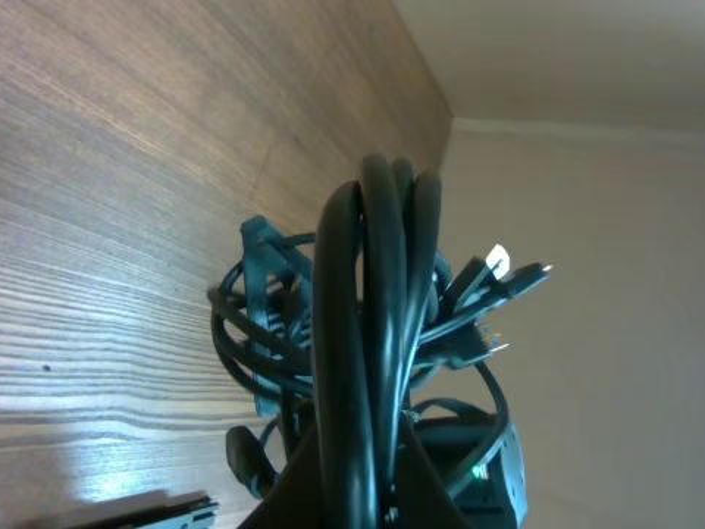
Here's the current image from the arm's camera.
Prompt: How far off is pixel column 223, row 50 from whoever took this picture? Reply in plain English.
Response: Roughly 48.4cm from the viewpoint.

Prompt: I want to know how far pixel column 589, row 118 is from the camera. Reply in plain English.
Response: Approximately 87.7cm.

Prompt: Please compare pixel column 231, row 423 and pixel column 567, row 503 and say which is nearer to the camera. Reply in plain English.
Response: Pixel column 231, row 423 is nearer.

Prompt: Checking: how far is pixel column 572, row 184 from pixel column 223, row 50? Reply in plain English.
Response: Estimated: 67.6cm.

Prompt: Pixel column 470, row 482 — depth? Reply in plain English.
Response: Maybe 27.0cm.

Prompt: Along the viewing direction, how far away is pixel column 688, row 206? Reply in plain English.
Response: Roughly 79.3cm from the viewpoint.

Prompt: Pixel column 572, row 184 is how far from the camera? Reply in plain English.
Response: Somewhere near 88.2cm.

